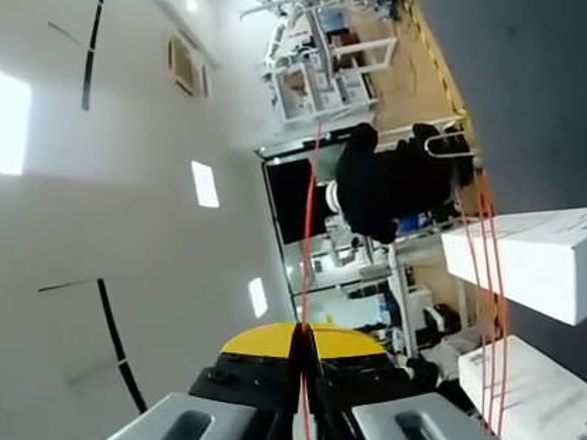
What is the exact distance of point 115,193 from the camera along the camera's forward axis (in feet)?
6.727

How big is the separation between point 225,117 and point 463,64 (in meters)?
4.951

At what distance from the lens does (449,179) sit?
1.251 m

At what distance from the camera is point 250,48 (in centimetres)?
457.7

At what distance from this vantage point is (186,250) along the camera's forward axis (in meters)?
3.035

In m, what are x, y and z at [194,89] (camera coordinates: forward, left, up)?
(3.850, 1.463, 1.861)

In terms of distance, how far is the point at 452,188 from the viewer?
4.272 feet

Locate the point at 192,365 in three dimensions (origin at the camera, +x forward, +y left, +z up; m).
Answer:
(2.539, 0.982, -1.436)

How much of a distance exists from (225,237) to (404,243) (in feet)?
9.159

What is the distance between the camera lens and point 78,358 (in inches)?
51.14

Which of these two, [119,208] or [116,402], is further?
[119,208]

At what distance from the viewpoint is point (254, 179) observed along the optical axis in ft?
19.743

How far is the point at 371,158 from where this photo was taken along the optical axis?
4.605 ft

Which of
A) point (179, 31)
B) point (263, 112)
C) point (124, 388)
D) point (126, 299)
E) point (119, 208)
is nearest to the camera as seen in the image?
point (124, 388)

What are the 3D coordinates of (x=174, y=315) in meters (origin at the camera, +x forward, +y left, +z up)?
(2.515, 1.103, -0.898)

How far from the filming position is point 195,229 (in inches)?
130.00

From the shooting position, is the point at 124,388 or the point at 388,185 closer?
the point at 388,185

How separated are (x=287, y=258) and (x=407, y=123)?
13.286ft

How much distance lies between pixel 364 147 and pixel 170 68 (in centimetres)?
299.6

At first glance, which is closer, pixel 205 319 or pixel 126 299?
pixel 126 299

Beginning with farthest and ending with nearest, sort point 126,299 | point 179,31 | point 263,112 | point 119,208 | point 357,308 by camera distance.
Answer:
point 357,308
point 263,112
point 179,31
point 119,208
point 126,299

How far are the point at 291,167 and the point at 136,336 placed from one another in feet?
5.853

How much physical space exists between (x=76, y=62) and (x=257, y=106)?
11.155 feet
